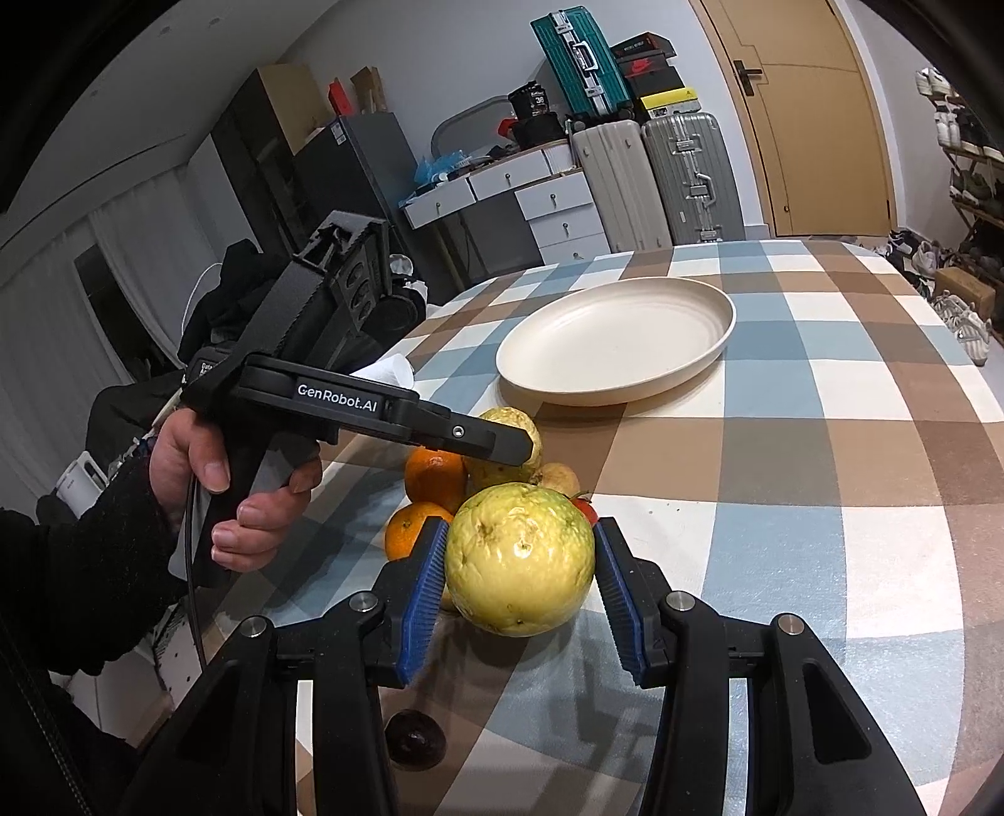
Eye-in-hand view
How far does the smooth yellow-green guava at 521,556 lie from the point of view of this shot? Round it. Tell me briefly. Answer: Somewhere near 0.10 m.
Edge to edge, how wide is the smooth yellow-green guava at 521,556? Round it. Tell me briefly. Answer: Close to 0.04 m.
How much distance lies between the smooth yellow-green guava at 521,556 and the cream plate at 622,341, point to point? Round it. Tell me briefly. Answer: About 0.27 m.
